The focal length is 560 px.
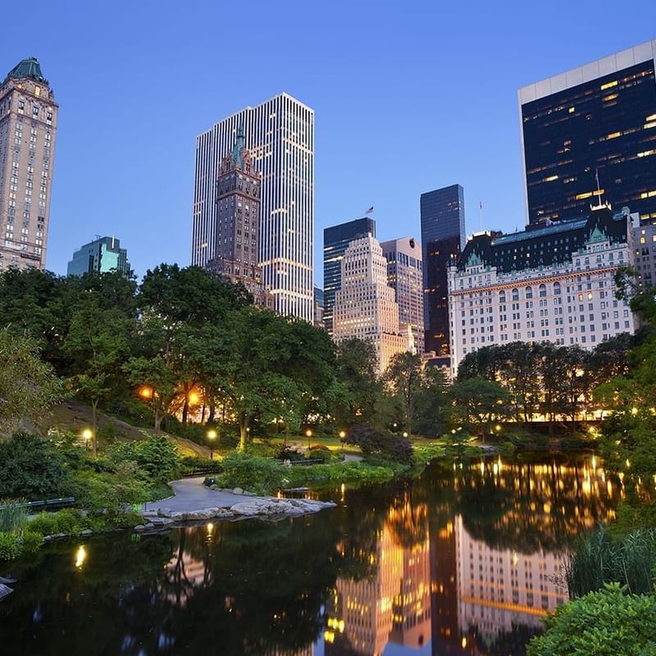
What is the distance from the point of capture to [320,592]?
15430 millimetres

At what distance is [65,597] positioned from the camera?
556 inches

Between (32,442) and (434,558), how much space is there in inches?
652

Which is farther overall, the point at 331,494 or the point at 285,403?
the point at 285,403

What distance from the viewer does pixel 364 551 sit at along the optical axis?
20109mm

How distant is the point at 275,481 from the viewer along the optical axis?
108 ft

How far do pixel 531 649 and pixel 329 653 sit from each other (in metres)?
5.58

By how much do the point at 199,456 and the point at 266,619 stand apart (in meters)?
31.0

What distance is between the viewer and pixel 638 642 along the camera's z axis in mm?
6461

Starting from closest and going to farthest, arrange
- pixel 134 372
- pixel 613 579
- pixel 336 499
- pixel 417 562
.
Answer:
1. pixel 613 579
2. pixel 417 562
3. pixel 336 499
4. pixel 134 372

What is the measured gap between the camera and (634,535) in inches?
494

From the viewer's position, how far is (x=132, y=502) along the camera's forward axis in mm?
23938

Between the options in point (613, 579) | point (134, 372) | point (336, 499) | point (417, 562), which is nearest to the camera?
point (613, 579)

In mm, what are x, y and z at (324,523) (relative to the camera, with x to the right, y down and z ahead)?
(-162, 8583, 24438)

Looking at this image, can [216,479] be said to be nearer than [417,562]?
No

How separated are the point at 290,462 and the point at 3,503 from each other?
87.3 feet

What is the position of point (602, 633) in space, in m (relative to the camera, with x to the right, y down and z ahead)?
(3.22, 3.59, 6.54)

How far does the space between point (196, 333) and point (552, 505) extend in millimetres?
27374

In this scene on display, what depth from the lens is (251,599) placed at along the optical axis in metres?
14.4

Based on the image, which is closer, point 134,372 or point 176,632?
point 176,632

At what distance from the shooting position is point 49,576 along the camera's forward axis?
15.7 meters

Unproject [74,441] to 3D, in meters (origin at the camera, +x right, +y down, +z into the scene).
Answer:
(-15.23, 6.81, 33.41)

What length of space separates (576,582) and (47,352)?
141 ft
